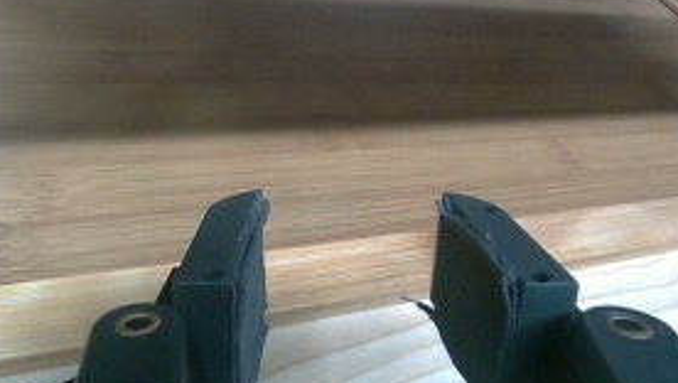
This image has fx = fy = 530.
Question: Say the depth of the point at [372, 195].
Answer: 0.190 m

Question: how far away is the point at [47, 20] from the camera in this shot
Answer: 0.201 m

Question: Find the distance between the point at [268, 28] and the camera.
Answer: 0.241 m

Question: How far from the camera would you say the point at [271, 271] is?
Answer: 0.149 m

